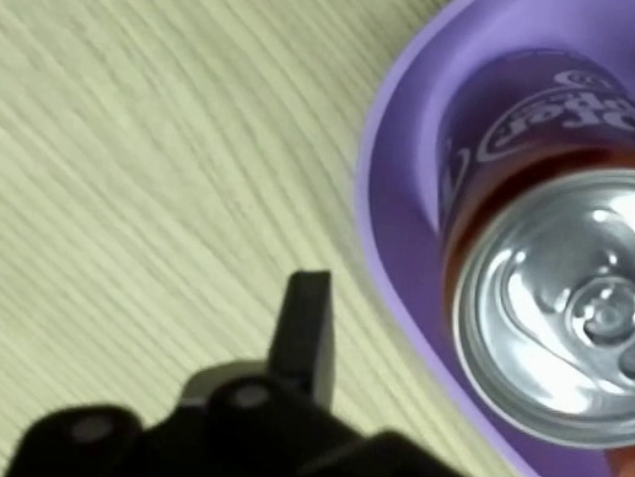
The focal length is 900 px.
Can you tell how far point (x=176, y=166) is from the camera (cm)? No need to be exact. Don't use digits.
twenty-six centimetres

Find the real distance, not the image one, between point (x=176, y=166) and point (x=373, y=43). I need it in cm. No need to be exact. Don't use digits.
seven centimetres

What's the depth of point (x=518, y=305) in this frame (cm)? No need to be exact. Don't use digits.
fifteen centimetres

